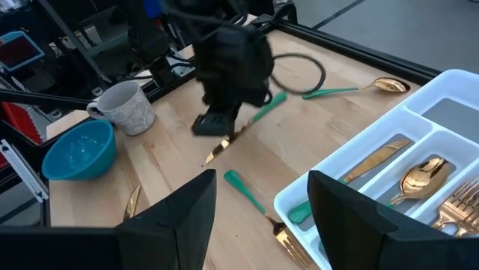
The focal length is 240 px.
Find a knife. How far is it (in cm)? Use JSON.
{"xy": [278, 100], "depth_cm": 53.0}
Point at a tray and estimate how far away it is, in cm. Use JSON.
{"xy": [421, 120], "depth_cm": 35.7}
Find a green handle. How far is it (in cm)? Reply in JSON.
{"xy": [232, 176], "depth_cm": 42.8}
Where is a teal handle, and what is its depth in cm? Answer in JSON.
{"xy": [319, 93], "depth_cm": 50.4}
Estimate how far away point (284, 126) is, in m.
0.48
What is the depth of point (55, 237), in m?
0.03
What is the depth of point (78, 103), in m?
0.55
